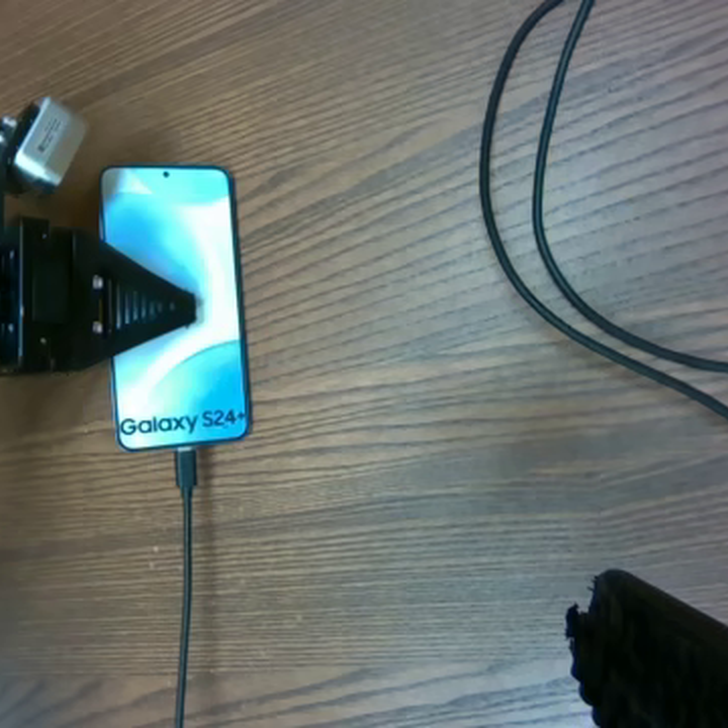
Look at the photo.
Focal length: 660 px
- Forward distance along the gripper's axis, fingertips to the phone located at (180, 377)? Round it. Reply in plain English.
- Approx. 26 centimetres.
- Find the left/right offset of the phone relative to the tips of the gripper. Round it. Reply in plain English.
- Should be 5 centimetres left.
